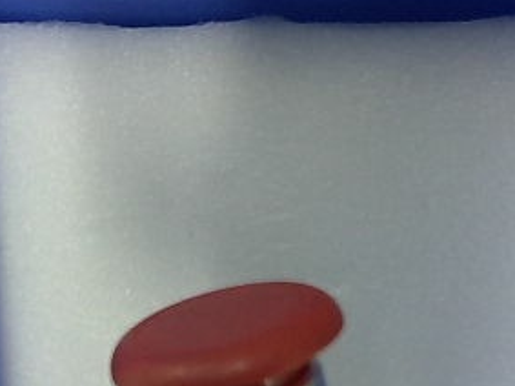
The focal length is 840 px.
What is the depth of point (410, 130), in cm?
24.6
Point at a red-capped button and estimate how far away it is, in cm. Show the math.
Location: (232, 341)
Endpoints: (113, 354), (338, 332)
Span in pixels = √((338 − 113)² + (354 − 332)²) = 226 px
True span ≈ 4.0 cm
Depth = focal length × true span ÷ span in pixels = 840 × 4.0 ÷ 226 = 14.9 cm
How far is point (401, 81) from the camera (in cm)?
24.4
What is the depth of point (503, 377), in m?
0.257
